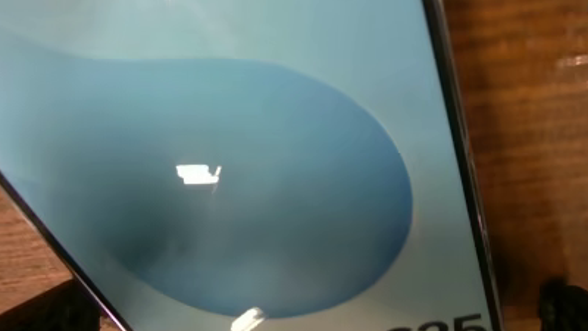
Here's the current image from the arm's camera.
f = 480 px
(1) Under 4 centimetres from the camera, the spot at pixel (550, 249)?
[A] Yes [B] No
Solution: B
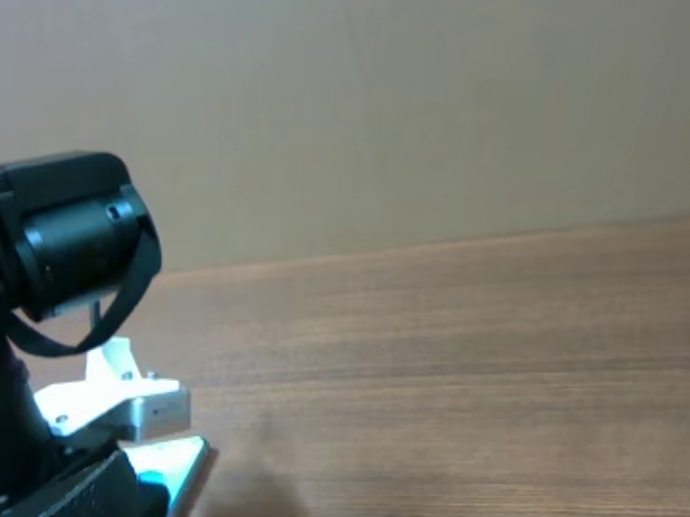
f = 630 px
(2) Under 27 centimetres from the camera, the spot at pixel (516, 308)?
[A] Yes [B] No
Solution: B
